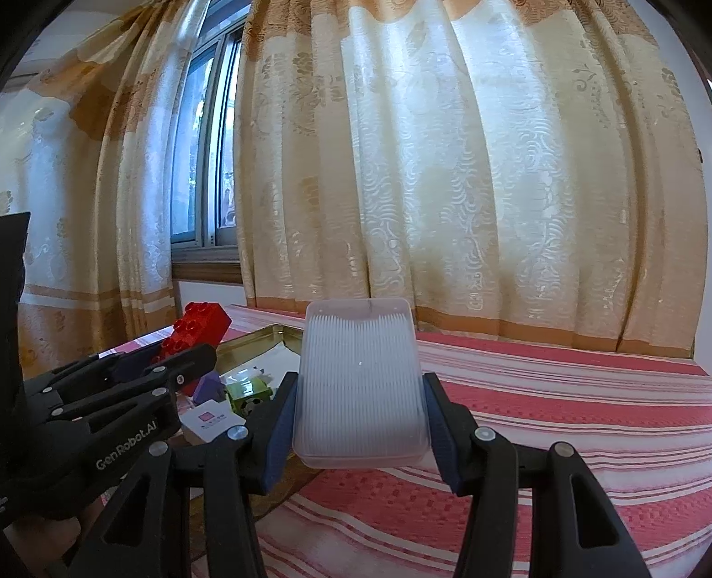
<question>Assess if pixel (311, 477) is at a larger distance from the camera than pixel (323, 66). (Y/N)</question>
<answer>N</answer>
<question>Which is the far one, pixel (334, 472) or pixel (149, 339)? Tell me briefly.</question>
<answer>Of pixel (334, 472) and pixel (149, 339), the one farther from the camera is pixel (149, 339).</answer>
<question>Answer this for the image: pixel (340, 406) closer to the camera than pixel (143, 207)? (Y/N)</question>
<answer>Y</answer>
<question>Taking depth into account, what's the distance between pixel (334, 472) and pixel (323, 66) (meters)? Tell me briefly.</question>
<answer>The direct distance between pixel (334, 472) and pixel (323, 66) works out to 0.656 m.</answer>
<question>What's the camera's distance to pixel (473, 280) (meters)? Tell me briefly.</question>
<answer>The depth of pixel (473, 280) is 0.452 m.</answer>
